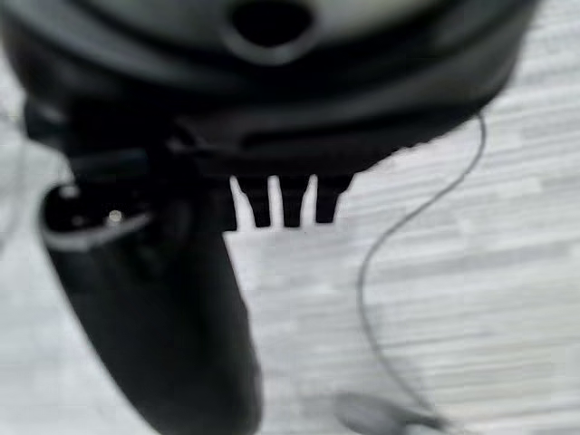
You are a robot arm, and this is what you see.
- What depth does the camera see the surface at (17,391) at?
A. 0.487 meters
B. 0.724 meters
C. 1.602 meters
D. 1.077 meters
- B
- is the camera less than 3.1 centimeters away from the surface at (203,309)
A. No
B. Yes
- A
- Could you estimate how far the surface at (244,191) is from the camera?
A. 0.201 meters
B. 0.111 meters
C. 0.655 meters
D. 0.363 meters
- B
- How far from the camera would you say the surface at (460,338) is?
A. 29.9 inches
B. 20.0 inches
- B
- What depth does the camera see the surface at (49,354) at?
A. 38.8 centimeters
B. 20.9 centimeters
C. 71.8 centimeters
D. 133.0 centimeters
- C
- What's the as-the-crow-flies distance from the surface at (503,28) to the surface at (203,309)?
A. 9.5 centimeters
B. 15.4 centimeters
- B
